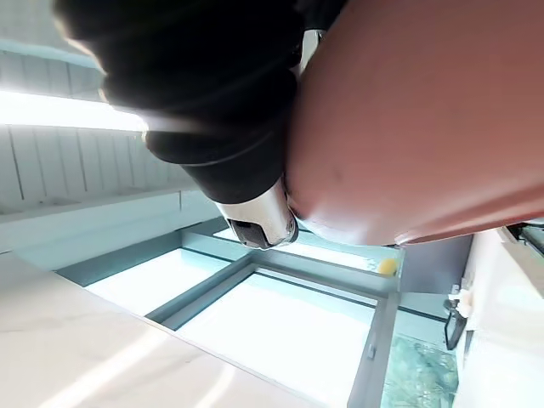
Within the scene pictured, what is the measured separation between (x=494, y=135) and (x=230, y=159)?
64 millimetres

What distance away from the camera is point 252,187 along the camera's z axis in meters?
0.076

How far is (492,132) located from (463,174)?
1.3 cm

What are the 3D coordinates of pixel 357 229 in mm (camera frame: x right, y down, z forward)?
(35, 6, 97)

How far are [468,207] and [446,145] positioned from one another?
2.3 centimetres

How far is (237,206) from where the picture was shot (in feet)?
0.269

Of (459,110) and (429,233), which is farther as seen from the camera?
(429,233)

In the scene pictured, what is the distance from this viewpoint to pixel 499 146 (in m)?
0.063

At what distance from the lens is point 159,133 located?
0.063 meters

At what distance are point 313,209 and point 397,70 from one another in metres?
0.045

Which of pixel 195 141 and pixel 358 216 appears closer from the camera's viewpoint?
pixel 195 141

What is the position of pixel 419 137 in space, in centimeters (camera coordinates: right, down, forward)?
(4.1, -2.1, 6.9)

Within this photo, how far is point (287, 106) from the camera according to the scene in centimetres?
6.5

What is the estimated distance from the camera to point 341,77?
68 millimetres

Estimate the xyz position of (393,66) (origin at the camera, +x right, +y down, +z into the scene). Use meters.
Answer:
(0.030, -0.035, 0.061)

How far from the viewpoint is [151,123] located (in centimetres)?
6.1

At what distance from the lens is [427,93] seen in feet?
0.201

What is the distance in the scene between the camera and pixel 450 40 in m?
0.054

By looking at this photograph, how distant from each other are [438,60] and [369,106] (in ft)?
0.055

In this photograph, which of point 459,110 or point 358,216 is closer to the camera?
point 459,110
